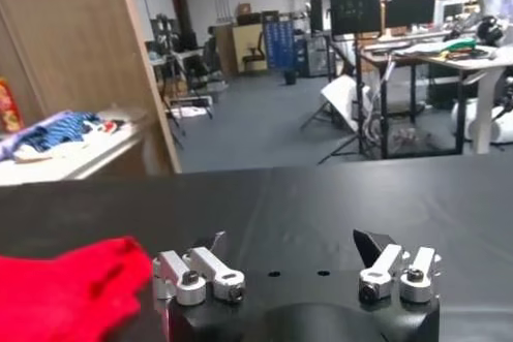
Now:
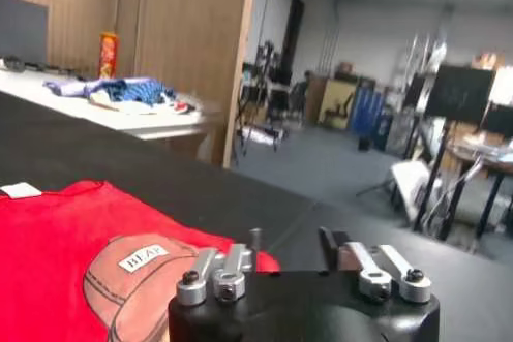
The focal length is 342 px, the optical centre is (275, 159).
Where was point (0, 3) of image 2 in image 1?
out of view
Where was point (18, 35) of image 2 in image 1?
out of view
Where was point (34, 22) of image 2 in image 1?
out of view
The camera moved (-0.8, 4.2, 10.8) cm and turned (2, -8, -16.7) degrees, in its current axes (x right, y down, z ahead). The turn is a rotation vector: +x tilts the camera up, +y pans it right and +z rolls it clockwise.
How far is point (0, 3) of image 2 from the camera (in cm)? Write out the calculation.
Match in image 1: out of view, so can't triangulate
Estimated depth ≈ 130.6 cm
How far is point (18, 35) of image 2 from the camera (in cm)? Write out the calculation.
Match in image 1: out of view, so can't triangulate
Estimated depth ≈ 136.9 cm
